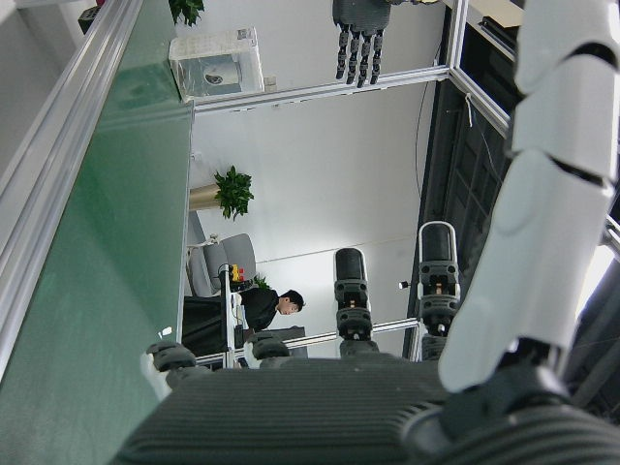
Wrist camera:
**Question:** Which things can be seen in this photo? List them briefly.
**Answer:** Robot hands, green surface, clear box, plants, person, chair

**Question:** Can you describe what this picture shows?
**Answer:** A sideways view of a bright room, with a black and white robot hand up close, a green surface with a metal frame, leafy plants, and a person in dark clothes in the background.

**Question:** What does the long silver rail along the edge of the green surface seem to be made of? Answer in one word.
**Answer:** Metal

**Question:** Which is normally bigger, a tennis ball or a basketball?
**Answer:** A basketball is normally bigger than a tennis ball.

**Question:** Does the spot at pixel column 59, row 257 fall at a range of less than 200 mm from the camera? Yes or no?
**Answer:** no

